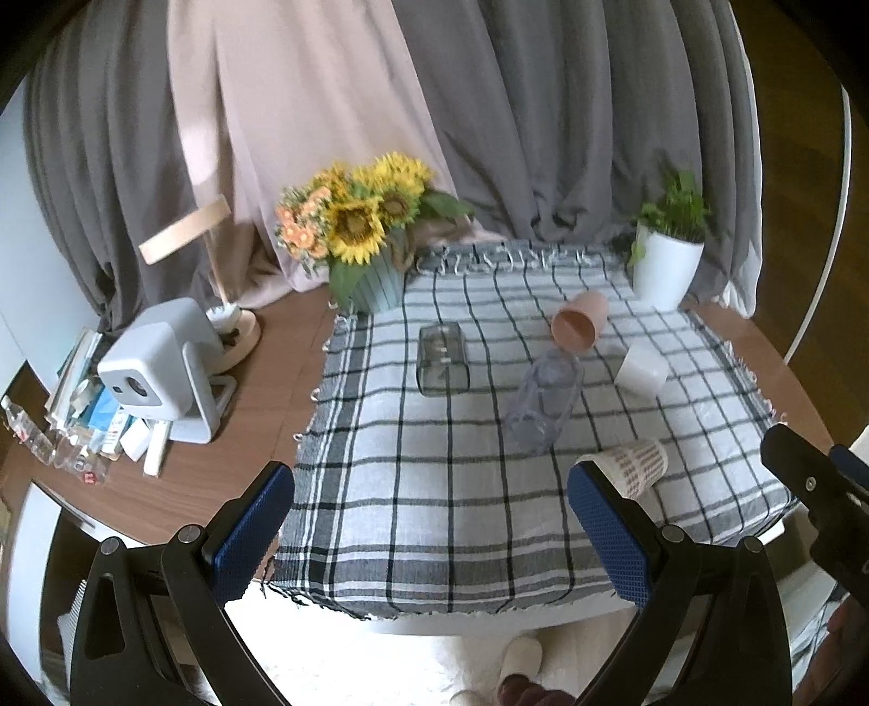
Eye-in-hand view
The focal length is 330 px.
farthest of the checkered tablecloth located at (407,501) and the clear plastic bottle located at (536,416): the clear plastic bottle
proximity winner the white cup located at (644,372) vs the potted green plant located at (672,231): the white cup
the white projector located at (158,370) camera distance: 314 mm
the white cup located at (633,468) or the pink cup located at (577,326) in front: the white cup
